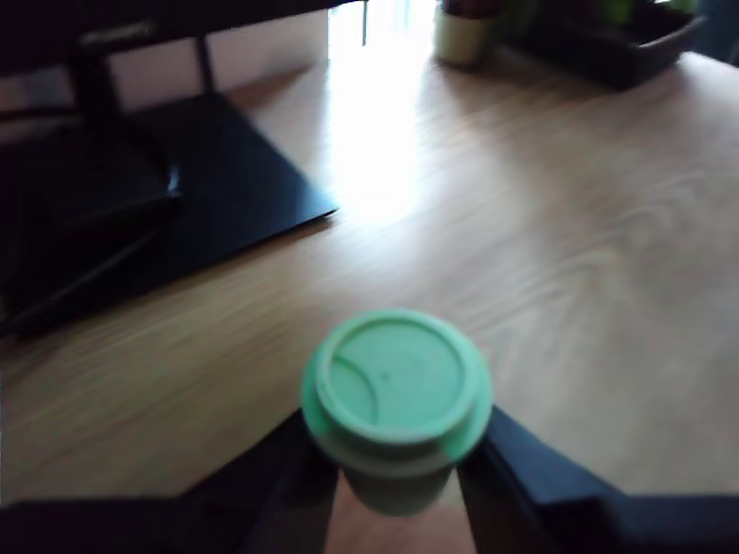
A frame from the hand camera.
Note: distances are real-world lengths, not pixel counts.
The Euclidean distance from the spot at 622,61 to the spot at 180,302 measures 40.9 centimetres.
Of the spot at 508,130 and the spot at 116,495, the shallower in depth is the spot at 116,495.
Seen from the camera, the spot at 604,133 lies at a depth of 41.4 centimetres.
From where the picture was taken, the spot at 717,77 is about 49.7 centimetres away.
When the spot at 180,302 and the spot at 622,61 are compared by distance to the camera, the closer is the spot at 180,302.
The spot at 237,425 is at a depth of 22.5 centimetres.
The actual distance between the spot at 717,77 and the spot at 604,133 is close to 18.4 centimetres.
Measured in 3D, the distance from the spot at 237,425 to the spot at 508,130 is 30.6 centimetres.
